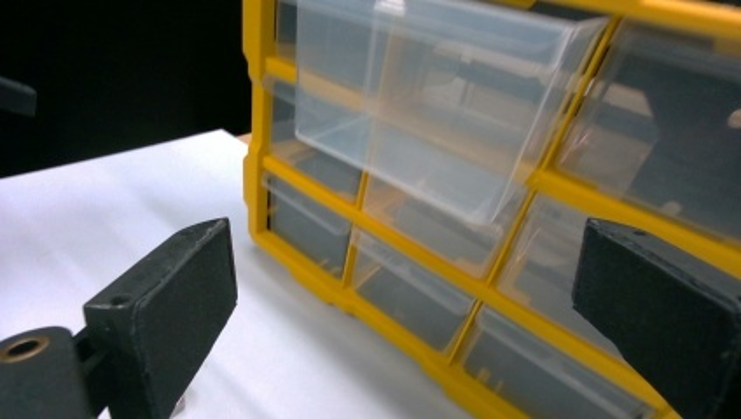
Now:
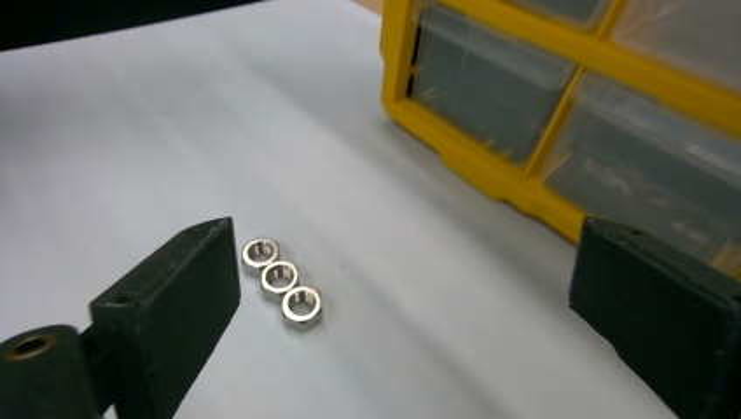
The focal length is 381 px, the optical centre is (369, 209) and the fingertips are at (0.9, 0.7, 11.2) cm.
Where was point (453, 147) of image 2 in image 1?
[296, 267]
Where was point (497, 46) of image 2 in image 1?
[309, 206]
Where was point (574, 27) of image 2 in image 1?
[345, 200]
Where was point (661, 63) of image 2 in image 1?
[386, 225]
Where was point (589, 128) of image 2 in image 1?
[368, 261]
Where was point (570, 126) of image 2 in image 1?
[359, 256]
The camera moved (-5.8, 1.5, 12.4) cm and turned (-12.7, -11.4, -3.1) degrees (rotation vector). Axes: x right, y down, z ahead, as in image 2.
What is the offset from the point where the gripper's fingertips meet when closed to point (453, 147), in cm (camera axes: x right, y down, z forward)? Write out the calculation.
Match in image 1: (296, 267)
Lens distortion: small
Corrected for the turn = (296, 267) rotated by (12.7, 11.4, 3.1) degrees = (373, 180)
Disparity in x = 373 − 453 = -80 px
Pixels from centre = 373 − 369 = 4 px
Depth = (focal length × move right − pixels from centre × move ahead) / disparity = (381 × (-5.8) − 4 × 12.4) / (-80) = (-2209.8 − 49.6) / (-80) = -2259.4 / (-80) = 28.2 cm
Right of the camera = (x − centre x) × depth / focal length = (453 − 369) × 28.2 / 381 = 6.2 cm
Down from the camera = (y − centre y) × depth / focal length = (147 − 209) × 28.2 / 381 = -4.6 cm
Offset = (right, down, depth) − fingertips = (6.2, -4.6, 28.2) − (0.9, 0.7, 11.2) = (5.3, -5.3, 17.0) cm
Is that point where the fingertips would close? no
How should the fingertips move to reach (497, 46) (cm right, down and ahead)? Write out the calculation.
Match in image 1: (309, 206)
Lens distortion: small
Corrected for the turn = (309, 206) rotated by (12.7, 11.4, 3.1) degrees = (388, 119)
Disparity in x = 388 − 497 = -109 px
Pixels from centre = 388 − 369 = 19 px
Depth = (focal length × move right − pixels from centre × move ahead) / disparity = (381 × (-5.8) − 19 × 12.4) / (-109) = (-2209.8 − 235.6) / (-109) = -2445.4 / (-109) = 22.4 cm
Right of the camera = (x − centre x) × depth / focal length = (497 − 369) × 22.4 / 381 = 7.5 cm
Down from the camera = (y − centre y) × depth / focal length = (46 − 209) × 22.4 / 381 = -9.6 cm
Offset = (right, down, depth) − fingertips = (7.5, -9.6, 22.4) − (0.9, 0.7, 11.2) = (6.6, -10.3, 11.2) cm
Is that point where the fingertips would close? no
